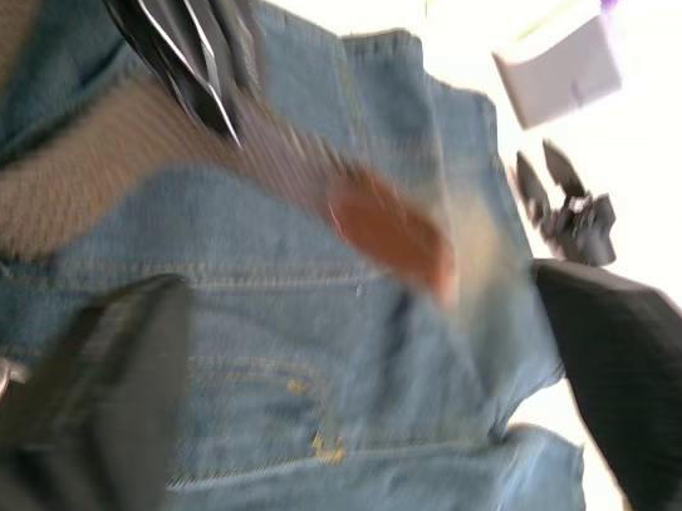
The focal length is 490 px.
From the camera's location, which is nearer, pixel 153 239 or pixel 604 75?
pixel 153 239

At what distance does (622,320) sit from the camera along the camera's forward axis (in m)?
0.074

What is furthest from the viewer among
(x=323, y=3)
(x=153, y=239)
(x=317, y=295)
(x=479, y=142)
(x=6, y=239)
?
(x=479, y=142)

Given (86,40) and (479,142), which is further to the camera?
(479,142)

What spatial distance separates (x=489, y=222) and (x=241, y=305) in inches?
11.86

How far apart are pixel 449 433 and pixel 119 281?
0.646 ft

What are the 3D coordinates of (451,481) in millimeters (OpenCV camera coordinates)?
(59, 120, 263)

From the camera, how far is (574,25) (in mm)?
481

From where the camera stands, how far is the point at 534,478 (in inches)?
12.87

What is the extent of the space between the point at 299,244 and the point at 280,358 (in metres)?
0.064

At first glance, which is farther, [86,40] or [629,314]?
[86,40]

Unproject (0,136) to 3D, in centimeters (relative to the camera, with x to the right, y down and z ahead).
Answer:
(-10.6, -3.7, 14.9)

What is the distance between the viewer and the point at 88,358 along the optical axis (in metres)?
0.063

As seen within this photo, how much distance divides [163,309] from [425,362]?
0.766 feet

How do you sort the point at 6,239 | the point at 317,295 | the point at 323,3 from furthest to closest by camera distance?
the point at 323,3
the point at 317,295
the point at 6,239

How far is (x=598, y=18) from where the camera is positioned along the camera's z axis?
55.6cm

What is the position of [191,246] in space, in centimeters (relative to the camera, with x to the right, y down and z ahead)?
(-6.3, -0.4, 20.4)

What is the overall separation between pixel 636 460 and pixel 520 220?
0.475m

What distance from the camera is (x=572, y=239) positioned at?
573 millimetres

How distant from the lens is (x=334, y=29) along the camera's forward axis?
0.359m

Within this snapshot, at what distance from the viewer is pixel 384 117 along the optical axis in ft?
1.181

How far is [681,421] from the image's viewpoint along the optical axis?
63 mm

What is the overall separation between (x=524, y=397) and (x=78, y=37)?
352 mm
